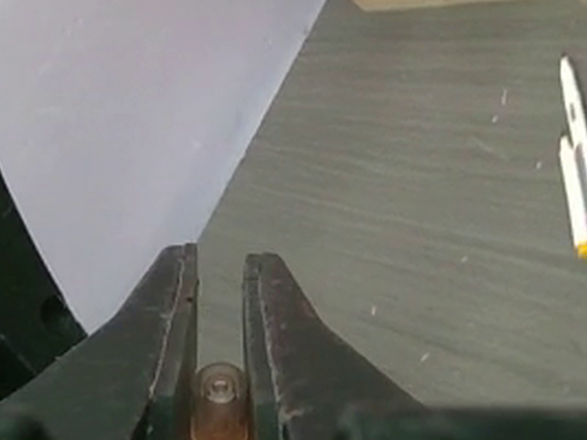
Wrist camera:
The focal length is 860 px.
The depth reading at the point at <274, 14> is 0.83 m.
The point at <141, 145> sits 0.77 m from the camera.
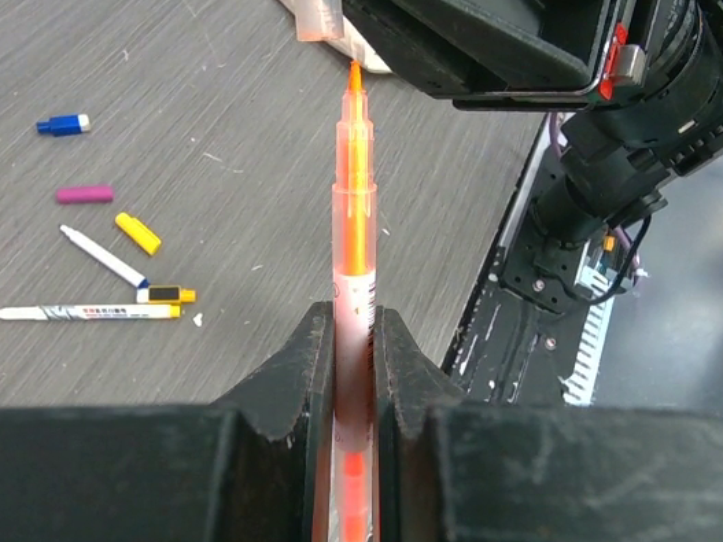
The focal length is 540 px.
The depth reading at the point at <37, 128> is 0.44 m.
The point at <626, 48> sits 0.14 m from the camera.
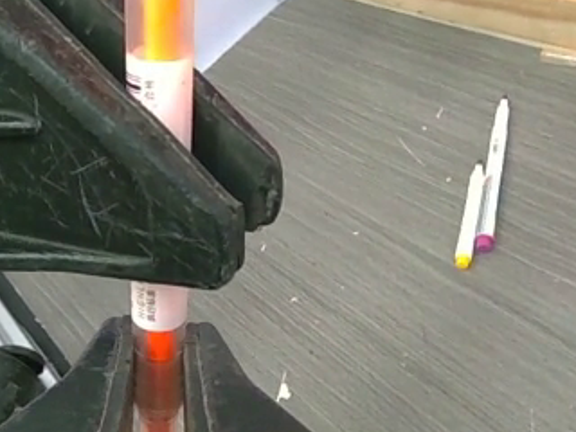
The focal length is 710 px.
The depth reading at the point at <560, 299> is 0.44 m.
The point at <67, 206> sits 0.11 m from the camera.
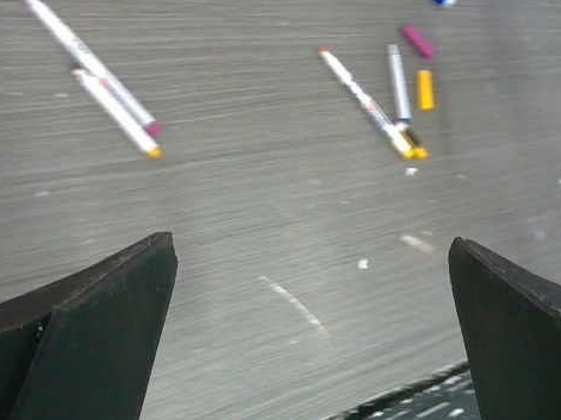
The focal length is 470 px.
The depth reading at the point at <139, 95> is 0.37 m.
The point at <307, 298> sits 0.40 m from the camera.
